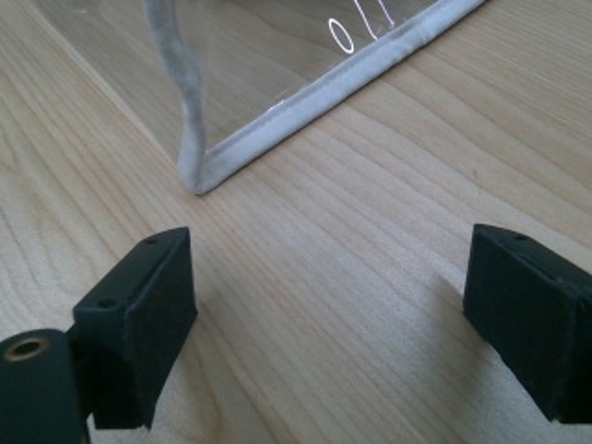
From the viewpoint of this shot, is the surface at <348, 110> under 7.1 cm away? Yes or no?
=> No
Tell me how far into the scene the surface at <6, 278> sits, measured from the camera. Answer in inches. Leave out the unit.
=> 4.3
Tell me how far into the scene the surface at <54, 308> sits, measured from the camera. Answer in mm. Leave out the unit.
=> 105
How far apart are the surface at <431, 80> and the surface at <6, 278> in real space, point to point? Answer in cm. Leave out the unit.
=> 15.2
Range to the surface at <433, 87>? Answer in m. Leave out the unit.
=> 0.147
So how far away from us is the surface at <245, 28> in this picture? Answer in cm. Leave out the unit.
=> 16.3
